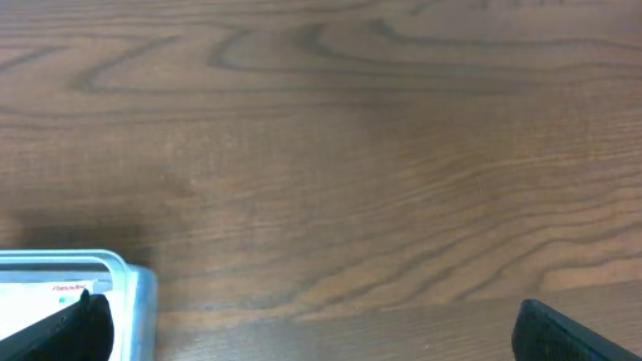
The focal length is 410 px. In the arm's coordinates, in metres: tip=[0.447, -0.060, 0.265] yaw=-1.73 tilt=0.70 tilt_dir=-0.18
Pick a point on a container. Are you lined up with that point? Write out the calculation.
Container: at (123, 281)
Going straight down, the gripper lands at: (308, 302)
Error right in the image ≈ -0.142 m
Error up in the image ≈ 0.017 m
Image right, in the arm's axes = (cos(yaw), sin(yaw)) = (cos(-1.73), sin(-1.73)) = (-0.159, -0.987)
Image up, in the arm's axes = (-sin(yaw), cos(yaw)) = (0.987, -0.159)
Move = error right × image right + error up × image up = -0.142 × (-0.159, -0.987) + 0.017 × (0.987, -0.159) = (0.039, 0.137) m
Goal = tip + move = (0.447, -0.060) + (0.039, 0.137) = (0.486, 0.077) m
Length of the move = √(0.039² + 0.137²) = 0.142 m
Lined up (within 0.02 m)? 0.142 ≥ 0.02, so no
